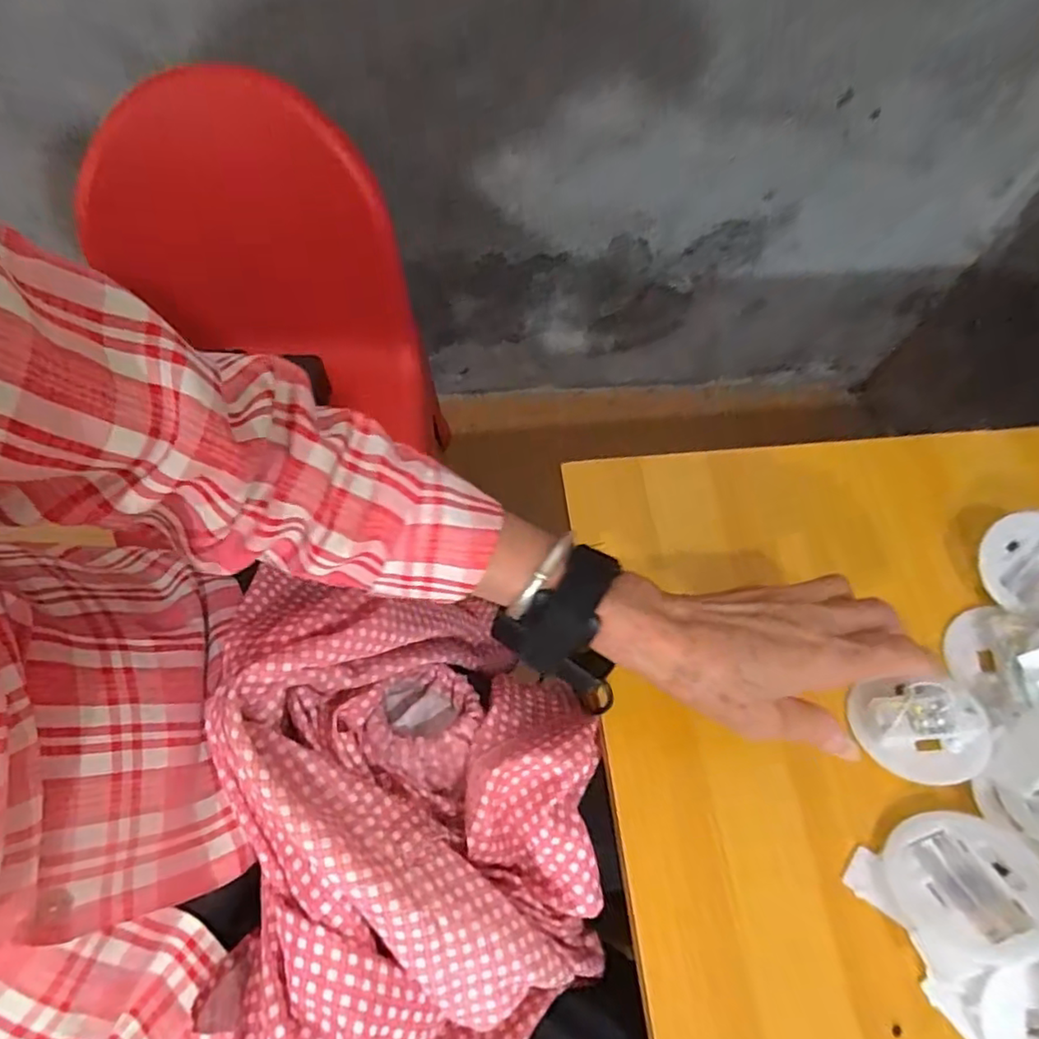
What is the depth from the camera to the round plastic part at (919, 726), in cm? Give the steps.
Edges: (851, 731), (992, 731)
Physical span across the line of sight ~ 7.8 cm
Apparent span = 992 - 851 = 141 px
Focal length ~ 620 px
Depth = focal length * physical span / apparent span = 620 * 7.8 / 141 = 34.3 cm
